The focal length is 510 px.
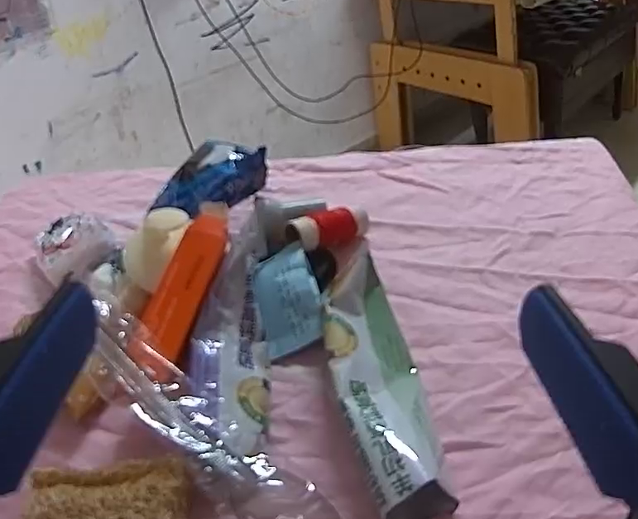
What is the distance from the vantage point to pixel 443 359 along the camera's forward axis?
9.52 inches

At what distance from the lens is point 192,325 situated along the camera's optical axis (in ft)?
0.756

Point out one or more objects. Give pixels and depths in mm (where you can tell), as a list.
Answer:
- brown sponge-like block [107, 511]: 165 mm
- clear plastic spoon [282, 516]

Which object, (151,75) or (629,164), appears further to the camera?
(629,164)

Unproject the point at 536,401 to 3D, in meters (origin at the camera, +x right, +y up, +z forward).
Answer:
(0.096, -0.068, 0.210)

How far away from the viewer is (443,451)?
201mm

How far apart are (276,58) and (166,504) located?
60.32 inches

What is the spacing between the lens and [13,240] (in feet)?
1.296

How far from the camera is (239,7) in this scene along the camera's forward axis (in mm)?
1369

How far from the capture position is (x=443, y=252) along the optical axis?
304 millimetres

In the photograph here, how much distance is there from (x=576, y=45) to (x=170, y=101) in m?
1.264

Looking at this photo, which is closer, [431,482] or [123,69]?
[431,482]

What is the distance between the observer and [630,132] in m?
1.750

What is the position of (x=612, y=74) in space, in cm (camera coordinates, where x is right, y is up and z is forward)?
(109.7, 62.7, 156.5)

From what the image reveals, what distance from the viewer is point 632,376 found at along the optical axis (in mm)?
78

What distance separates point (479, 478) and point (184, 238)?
0.177 m

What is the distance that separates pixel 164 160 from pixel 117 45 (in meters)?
0.375

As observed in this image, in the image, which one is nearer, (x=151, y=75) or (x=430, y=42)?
(x=151, y=75)
